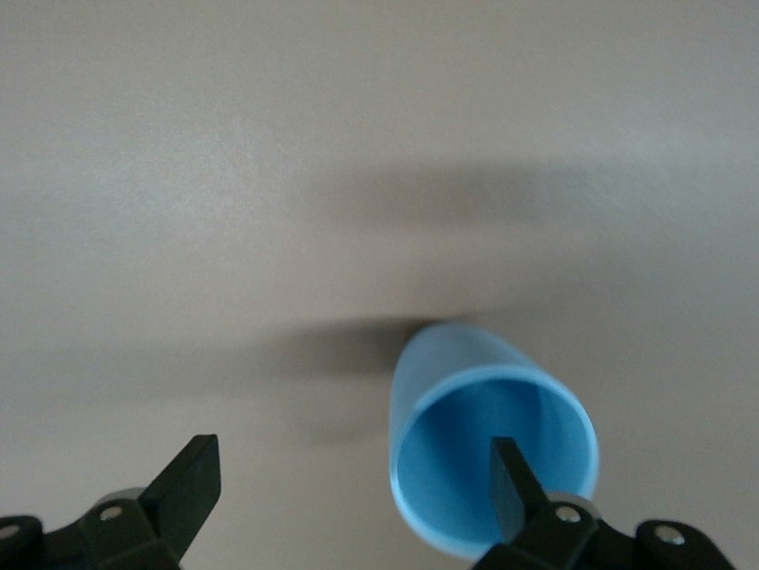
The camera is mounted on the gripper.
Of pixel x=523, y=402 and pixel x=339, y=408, pixel x=523, y=402 is higher.
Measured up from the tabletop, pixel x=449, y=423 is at 1.8 cm.
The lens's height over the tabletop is 24.9 cm.
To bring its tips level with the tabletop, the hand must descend 10.1 cm.
